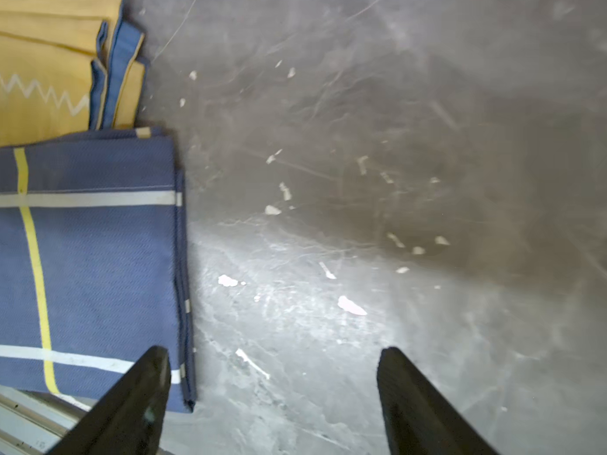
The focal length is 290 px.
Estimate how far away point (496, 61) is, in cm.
15.2
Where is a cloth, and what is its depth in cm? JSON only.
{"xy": [71, 294], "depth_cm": 20.6}
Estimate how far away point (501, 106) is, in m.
0.152
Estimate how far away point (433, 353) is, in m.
0.167
